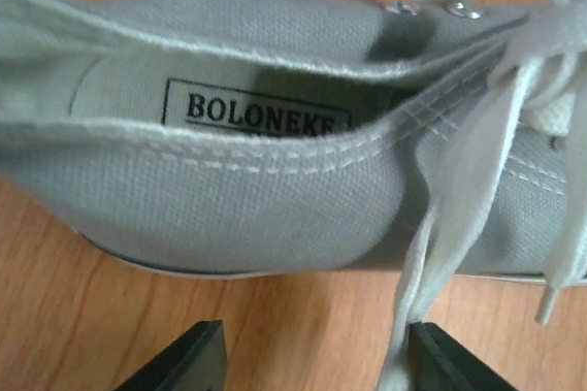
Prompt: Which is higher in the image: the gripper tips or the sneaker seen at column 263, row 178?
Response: the sneaker seen at column 263, row 178

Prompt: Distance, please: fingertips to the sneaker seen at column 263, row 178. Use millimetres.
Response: 49

